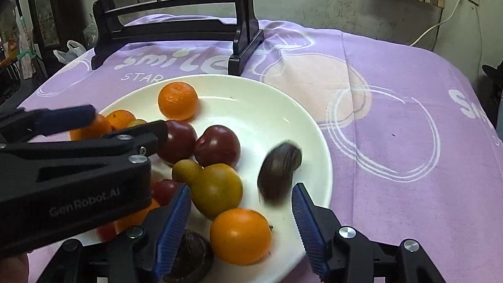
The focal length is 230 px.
If you spun the picture half a turn, which of the orange-yellow fruit at pixel [99, 127] or the orange at pixel [239, 233] would sit higher in the frame?

the orange

If the picture were rotated 90 degrees to the right, would the dark brown wrinkled fruit at pixel [274, 179] sit below or above the orange-yellow fruit at pixel [99, 127]?

below

Dragging the orange-yellow fruit at pixel [99, 127] to the right in the image: away from the centre or toward the centre?

toward the centre

